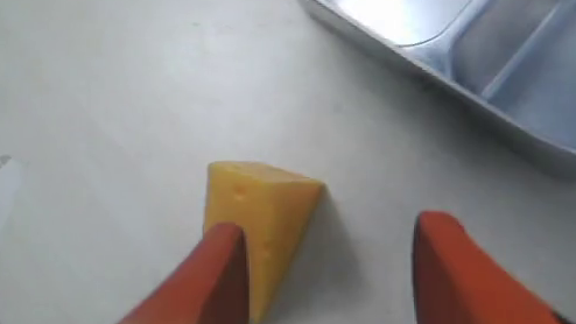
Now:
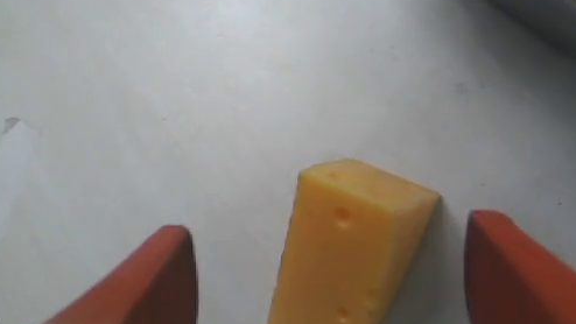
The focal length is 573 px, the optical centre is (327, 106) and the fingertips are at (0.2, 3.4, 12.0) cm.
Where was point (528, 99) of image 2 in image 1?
[381, 112]
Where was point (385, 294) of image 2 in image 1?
[277, 247]
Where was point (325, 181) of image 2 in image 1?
[228, 169]
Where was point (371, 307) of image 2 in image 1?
[266, 256]
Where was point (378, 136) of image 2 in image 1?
[279, 146]
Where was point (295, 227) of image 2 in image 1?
[209, 205]
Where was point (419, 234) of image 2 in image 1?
[306, 209]
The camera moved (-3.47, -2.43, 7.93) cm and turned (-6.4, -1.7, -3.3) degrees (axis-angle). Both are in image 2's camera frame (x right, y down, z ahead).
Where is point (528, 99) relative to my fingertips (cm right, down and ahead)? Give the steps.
Match in image 1: (381, 112)
Lens distortion: small
Corrected for the turn = (381, 112) rotated by (6.4, 1.7, 3.3) degrees = (400, 51)
Shift in x = 400 - 528 = -128 px
Pixels from centre = 400 - 327 = 73 px
Depth = (focal length * move right - pixels from centre * move ahead) / shift = (573 * (-3.47) - 73 * 7.93) / (-128) = (-1988.31 - 578.89) / (-128) = -2567.2 / (-128) = 20.1 cm
Right of the camera = (x - centre x) * depth / focal length = (528 - 327) * 20.1 / 573 = 7.1 cm
Down from the camera = (y - centre y) * depth / focal length = (99 - 106) * 20.1 / 573 = -0.2 cm
Offset = (right, down, depth) - fingertips = (7.1, -0.2, 20.1) - (0.2, 3.4, 12.0) = (6.9, -3.6, 8.1) cm
If I closed now, would that point be between the fingertips? no
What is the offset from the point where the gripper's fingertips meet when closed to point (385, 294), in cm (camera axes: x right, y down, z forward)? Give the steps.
Match in image 1: (277, 247)
Lens distortion: small
Corrected for the turn = (277, 247) rotated by (6.4, 1.7, 3.3) degrees = (289, 178)
Shift in y = 178 - 294 = -116 px
Pixels from centre = 178 - 106 = 72 px
Depth = (focal length * move down - pixels from centre * move ahead) / shift = (573 * (-2.43) - 72 * 7.93) / (-116) = (-1392.39 - 570.96) / (-116) = -1963.35 / (-116) = 16.9 cm
Right of the camera = (x - centre x) * depth / focal length = (385 - 327) * 16.9 / 573 = 1.7 cm
Down from the camera = (y - centre y) * depth / focal length = (294 - 106) * 16.9 / 573 = 5.5 cm
Offset = (right, down, depth) - fingertips = (1.7, 5.5, 16.9) - (0.2, 3.4, 12.0) = (1.5, 2.1, 4.9) cm
If I closed now, would that point be between the fingertips? no
